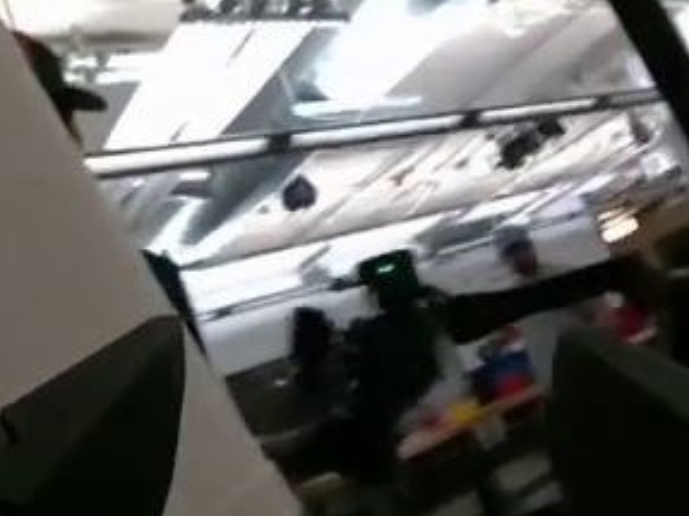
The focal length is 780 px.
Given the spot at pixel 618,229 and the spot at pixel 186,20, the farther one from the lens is the spot at pixel 618,229.
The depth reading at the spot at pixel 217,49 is 2.94 m.
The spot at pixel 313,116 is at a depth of 3.83 m.
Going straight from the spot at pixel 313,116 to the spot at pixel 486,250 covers 2.30 m.
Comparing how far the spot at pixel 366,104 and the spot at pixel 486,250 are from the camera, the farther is the spot at pixel 486,250.
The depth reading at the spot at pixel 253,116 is 3.77 m.
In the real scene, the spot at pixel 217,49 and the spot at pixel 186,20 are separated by 0.26 m, point to point.
